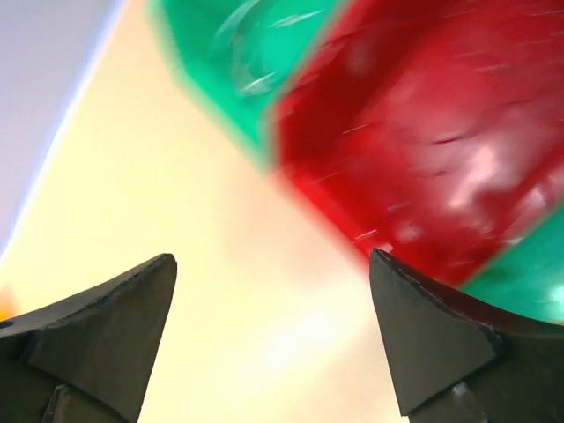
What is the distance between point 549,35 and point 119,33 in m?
0.378

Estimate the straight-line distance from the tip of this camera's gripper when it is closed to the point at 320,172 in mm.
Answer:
96

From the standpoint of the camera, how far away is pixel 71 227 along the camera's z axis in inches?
17.01

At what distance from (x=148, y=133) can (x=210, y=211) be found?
0.368 feet

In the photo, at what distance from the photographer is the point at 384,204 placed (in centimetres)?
22.5

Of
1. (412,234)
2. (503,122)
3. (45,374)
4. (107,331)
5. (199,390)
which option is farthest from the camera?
(199,390)

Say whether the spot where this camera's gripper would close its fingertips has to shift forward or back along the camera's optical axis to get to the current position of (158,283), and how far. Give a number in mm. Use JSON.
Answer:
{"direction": "back", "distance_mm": 22}

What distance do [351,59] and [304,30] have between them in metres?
0.081

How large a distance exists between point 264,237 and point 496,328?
22.2 cm

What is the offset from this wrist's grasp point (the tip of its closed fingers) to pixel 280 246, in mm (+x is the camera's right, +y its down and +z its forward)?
(3, 6, 125)

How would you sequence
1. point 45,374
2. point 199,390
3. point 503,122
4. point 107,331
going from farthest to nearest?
point 199,390
point 503,122
point 107,331
point 45,374

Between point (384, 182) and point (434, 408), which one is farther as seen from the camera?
point (384, 182)

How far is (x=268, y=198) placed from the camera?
0.913ft

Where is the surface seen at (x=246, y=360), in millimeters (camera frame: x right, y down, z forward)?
(-32, 126, 298)

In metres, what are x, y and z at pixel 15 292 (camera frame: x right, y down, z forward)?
(-0.410, 0.119, 0.526)

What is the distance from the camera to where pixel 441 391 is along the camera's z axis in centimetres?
8.1

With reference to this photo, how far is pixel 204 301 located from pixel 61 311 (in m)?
0.245

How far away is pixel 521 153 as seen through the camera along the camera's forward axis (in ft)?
0.609

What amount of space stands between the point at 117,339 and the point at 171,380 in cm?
29.3

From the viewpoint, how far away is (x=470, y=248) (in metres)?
0.202

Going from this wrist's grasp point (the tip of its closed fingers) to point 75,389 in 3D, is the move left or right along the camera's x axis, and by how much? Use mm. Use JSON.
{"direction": "left", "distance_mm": 42}

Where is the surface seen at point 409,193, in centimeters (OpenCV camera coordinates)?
(7.9, -1.3, 22.0)

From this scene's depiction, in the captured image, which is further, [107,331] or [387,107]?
[387,107]

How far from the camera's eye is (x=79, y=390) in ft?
0.260

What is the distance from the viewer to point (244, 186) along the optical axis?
0.290 meters

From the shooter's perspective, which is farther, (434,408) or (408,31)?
(408,31)

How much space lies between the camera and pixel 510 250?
0.191 meters
